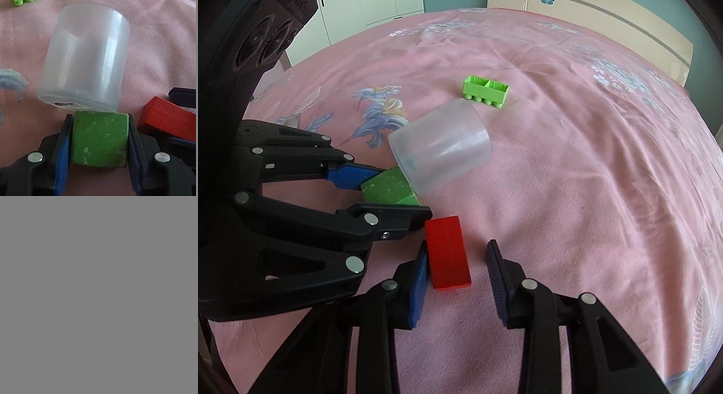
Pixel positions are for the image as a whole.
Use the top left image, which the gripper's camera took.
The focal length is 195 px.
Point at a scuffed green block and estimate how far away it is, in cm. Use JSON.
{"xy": [100, 138], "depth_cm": 9.4}
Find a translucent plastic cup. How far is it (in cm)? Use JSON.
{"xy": [84, 59], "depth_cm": 9.7}
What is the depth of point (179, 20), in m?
0.172
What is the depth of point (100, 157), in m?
0.090
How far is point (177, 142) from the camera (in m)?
0.098
